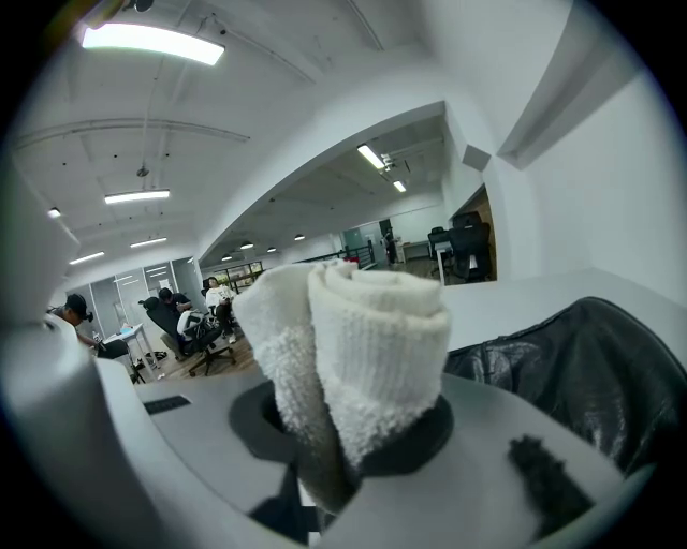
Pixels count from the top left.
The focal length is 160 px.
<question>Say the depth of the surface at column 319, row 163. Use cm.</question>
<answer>172.9 cm.</answer>
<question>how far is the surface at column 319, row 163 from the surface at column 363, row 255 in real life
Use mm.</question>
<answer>roughly 3702 mm</answer>
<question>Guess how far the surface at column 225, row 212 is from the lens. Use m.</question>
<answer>About 2.953 m from the camera.</answer>
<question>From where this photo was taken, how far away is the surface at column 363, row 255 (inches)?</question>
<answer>Around 206.8 in.</answer>
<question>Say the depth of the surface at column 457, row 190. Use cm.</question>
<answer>257.2 cm.</answer>
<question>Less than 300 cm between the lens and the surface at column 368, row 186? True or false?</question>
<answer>False.</answer>
